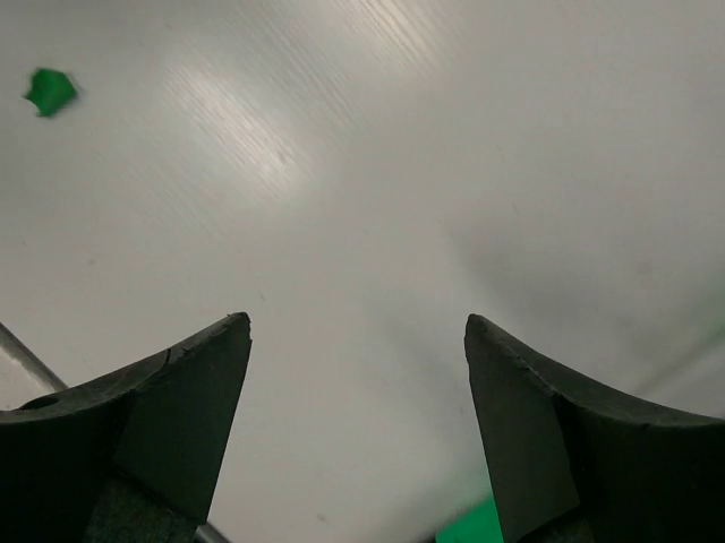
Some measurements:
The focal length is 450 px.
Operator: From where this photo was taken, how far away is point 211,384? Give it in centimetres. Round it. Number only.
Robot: 12
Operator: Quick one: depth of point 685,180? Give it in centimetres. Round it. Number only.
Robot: 25
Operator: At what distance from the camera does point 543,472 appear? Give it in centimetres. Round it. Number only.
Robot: 8
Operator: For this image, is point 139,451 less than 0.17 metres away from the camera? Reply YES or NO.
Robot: YES
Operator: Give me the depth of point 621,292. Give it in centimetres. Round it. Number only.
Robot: 28
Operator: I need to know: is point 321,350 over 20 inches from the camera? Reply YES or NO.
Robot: NO
